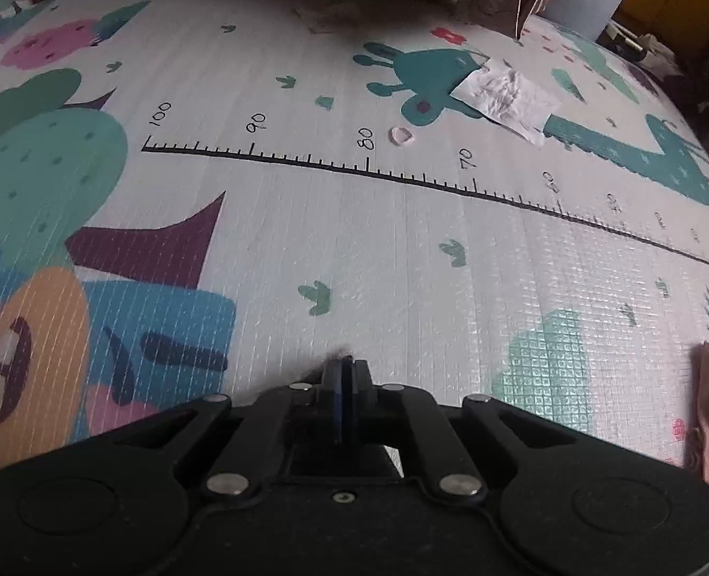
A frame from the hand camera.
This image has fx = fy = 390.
(1) Estimate how far from the lens the spot at pixel (450, 212) is. Use metres.
Solution: 0.335
(2) distance from the spot at pixel (36, 428) to the spot at pixel (208, 166) (metres)?
Solution: 0.255
(3) How far away from the viewer does the spot at pixel (256, 188) sit (metres)?
Solution: 0.310
(4) Where along the depth axis is the spot at pixel (53, 204), counting from the camera (metres)?
Solution: 0.266
(5) Distance of the spot at pixel (408, 280) from the lens (metres)?
Solution: 0.296
(6) What's the distance to the spot at pixel (104, 208) from the camera position (metres)?
Solution: 0.275
(7) What depth does the camera see the spot at pixel (36, 428) at (metres)?
Solution: 0.190
